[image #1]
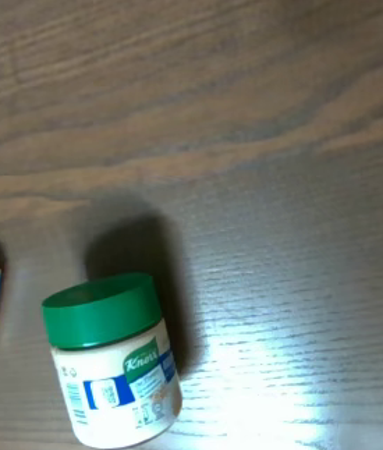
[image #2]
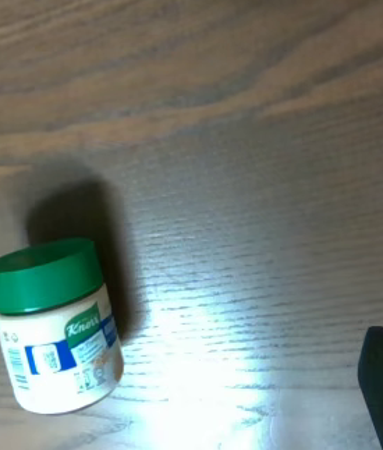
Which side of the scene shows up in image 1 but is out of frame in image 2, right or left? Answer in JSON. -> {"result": "left"}
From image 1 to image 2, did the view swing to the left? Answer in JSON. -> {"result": "no"}
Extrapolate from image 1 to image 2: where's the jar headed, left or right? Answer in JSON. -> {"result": "left"}
